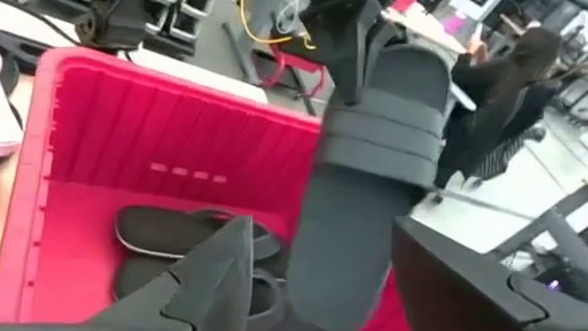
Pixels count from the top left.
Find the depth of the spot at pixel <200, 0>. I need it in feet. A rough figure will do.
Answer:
Around 7 feet.
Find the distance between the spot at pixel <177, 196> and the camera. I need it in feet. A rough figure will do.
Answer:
It's 2 feet away.
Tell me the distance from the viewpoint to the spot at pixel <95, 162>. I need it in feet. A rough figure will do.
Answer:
About 2 feet from the camera.
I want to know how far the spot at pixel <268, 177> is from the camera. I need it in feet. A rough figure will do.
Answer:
Its depth is about 2 feet.
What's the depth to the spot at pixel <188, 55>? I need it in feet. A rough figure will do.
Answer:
8 feet from the camera.
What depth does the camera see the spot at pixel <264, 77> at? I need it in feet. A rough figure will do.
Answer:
The spot at pixel <264, 77> sits about 9 feet away.
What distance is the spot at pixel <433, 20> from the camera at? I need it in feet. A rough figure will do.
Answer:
10 feet, roughly.
